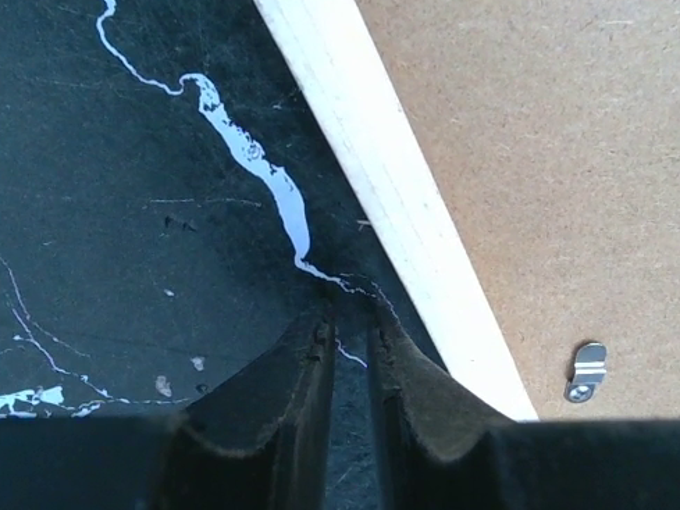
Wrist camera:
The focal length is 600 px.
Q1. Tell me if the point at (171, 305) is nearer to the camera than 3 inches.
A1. no

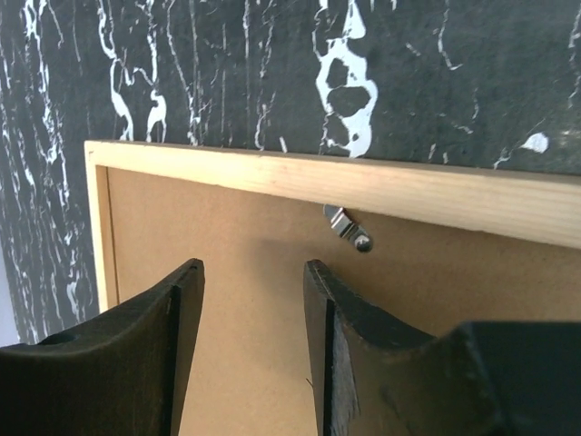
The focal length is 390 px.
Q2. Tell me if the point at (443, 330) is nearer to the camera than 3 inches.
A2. no

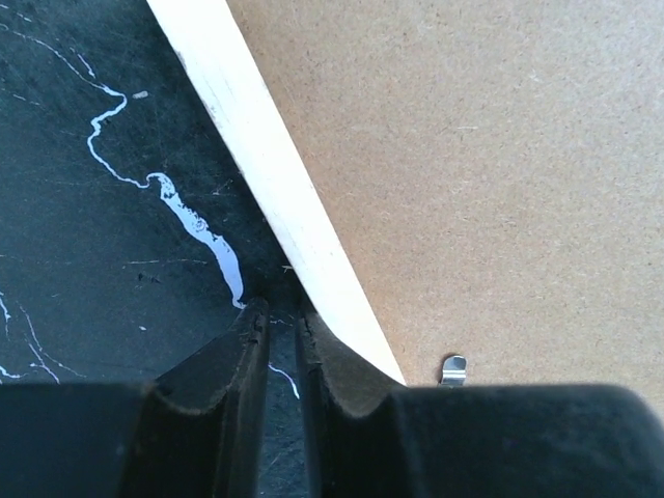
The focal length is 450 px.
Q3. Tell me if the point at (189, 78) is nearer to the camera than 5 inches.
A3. yes

